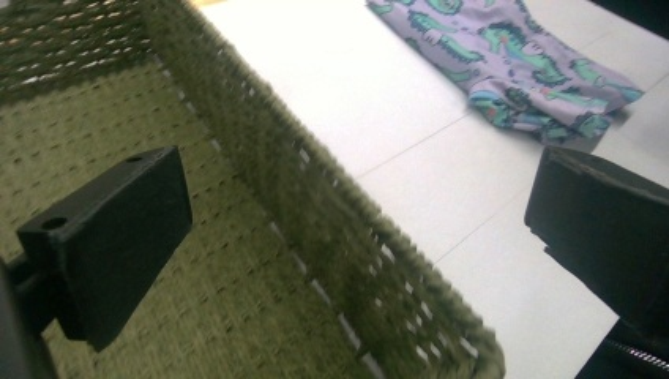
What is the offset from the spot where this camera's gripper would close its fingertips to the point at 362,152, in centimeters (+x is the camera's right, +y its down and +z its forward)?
(2.0, -2.9, 19.8)

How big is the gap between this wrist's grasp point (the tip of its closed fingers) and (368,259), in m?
0.06

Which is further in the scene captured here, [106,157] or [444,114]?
[444,114]

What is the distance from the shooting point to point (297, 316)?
0.22 m

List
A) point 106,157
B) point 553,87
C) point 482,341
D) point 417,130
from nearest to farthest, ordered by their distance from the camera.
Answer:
point 482,341 < point 106,157 < point 417,130 < point 553,87

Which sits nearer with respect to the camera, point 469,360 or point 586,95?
point 469,360

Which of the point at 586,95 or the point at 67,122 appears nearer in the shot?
the point at 67,122

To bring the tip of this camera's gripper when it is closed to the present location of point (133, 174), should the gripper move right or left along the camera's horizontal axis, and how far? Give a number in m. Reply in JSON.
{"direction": "left", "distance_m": 0.045}

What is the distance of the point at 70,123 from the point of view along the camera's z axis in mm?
283

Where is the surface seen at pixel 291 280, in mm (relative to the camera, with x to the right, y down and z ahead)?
(-29, 61, 230)

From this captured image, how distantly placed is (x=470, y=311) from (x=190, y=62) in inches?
9.45

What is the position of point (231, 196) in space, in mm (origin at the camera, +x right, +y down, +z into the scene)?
(-79, 5, 262)

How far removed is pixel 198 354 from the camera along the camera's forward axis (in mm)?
198

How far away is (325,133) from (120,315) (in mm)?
261

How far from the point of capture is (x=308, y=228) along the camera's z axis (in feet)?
0.64

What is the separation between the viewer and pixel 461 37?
15.68 inches

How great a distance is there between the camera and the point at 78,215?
0.185 feet

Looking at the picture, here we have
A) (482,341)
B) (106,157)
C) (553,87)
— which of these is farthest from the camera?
(553,87)

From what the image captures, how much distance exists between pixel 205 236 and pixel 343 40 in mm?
280

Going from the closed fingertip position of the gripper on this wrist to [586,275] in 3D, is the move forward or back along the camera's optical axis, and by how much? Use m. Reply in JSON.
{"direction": "back", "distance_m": 0.034}

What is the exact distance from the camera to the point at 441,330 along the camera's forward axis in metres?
0.12

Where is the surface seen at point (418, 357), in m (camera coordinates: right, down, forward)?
(0.037, 0.074, 0.150)

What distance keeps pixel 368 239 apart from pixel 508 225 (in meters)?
0.19

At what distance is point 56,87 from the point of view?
30.4 centimetres

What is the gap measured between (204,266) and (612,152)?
39.6 cm

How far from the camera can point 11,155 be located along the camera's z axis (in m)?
0.26

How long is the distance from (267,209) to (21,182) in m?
0.18
